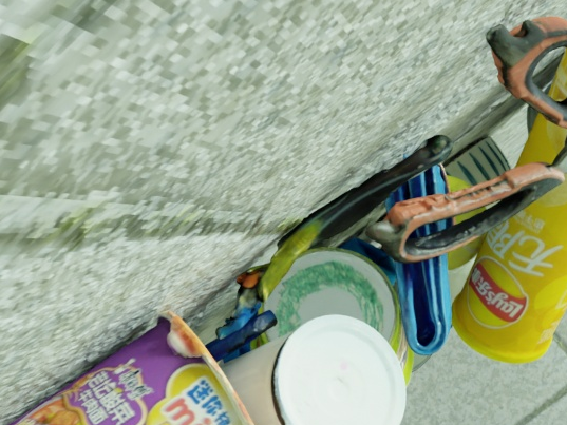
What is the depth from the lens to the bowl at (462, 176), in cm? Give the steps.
Opposite edges: (493, 140), (447, 269)
True size parallel to the image plane ≈ 10.5 cm
Size in pixels = sqrt((493 - 447)^2 + (269 - 140)^2) = 137 px
Focal length ≈ 970 px
Distance from the camera = focal length * true size / size in pixels = 970 * 10.5 / 137 = 74.3 cm
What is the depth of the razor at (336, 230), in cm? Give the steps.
Opposite edges: (226, 320), (446, 136)
True size parallel to the image plane ≈ 13.7 cm
Size in pixels = sqrt((446 - 226)^2 + (320 - 136)^2) = 287 px
Distance from the camera = focal length * true size / size in pixels = 970 * 13.7 / 287 = 46.3 cm
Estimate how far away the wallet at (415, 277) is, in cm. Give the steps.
Opposite edges: (416, 176), (429, 356)
True size parallel to the image plane ≈ 10.3 cm
Size in pixels = sqrt((429 - 416)^2 + (356 - 176)^2) = 180 px
Distance from the camera = focal length * true size / size in pixels = 970 * 10.3 / 180 = 55.5 cm
